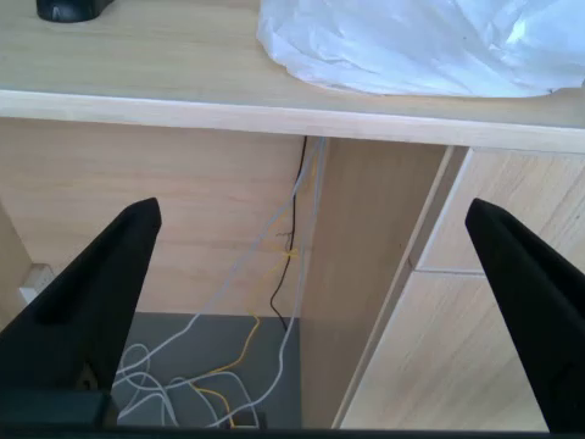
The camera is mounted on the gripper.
<question>Find the depth of the spot at pixel (429, 54). Answer in a sentence.</question>
<answer>That's 270 millimetres.</answer>
<question>What's the range from the camera to the spot at pixel (567, 118)? Tell me briefly.</question>
<answer>275 millimetres or so.</answer>
<question>Are the camera and the spot at pixel (241, 271) more than 3000 millimetres apart?</question>
<answer>no</answer>
